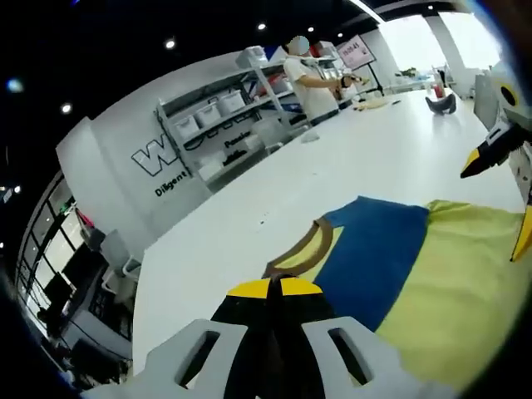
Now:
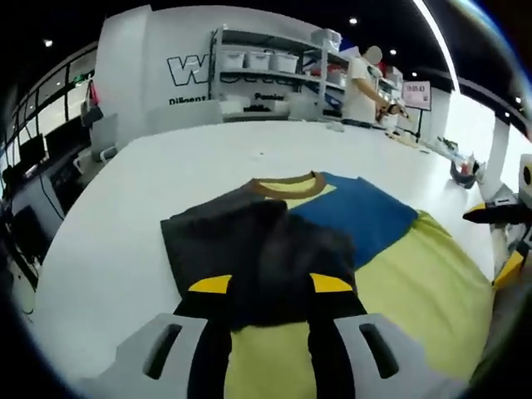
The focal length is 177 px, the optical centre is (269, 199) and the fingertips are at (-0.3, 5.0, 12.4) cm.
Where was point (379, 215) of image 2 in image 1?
[392, 234]
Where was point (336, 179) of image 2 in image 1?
[338, 215]
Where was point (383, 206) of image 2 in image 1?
[392, 219]
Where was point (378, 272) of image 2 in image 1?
[411, 303]
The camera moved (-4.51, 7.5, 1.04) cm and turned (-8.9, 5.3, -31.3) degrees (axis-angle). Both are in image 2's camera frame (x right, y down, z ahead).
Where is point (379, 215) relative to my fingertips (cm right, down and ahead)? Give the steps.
Match in image 1: (392, 234)
Lens distortion: too large to triangulate
Estimated depth ≈ 21.4 cm
Right of the camera ≈ 15.4 cm
Down from the camera ≈ 2.3 cm
From the fingertips = (right, down, depth) - fingertips = (15.4, 2.3, 21.4) - (-0.3, 5.0, 12.4) = (15.7, -2.7, 9.0) cm
If I closed now, would that point be between the fingertips? no
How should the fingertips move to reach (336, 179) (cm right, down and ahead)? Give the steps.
Match in image 1: (338, 215)
Lens distortion: too large to triangulate
Estimated depth ≈ 31.5 cm
Right of the camera ≈ 12.5 cm
Down from the camera ≈ -3.8 cm
From the fingertips = (right, down, depth) - fingertips = (12.5, -3.8, 31.5) - (-0.3, 5.0, 12.4) = (12.8, -8.8, 19.1) cm
If I closed now, would that point be between the fingertips? no
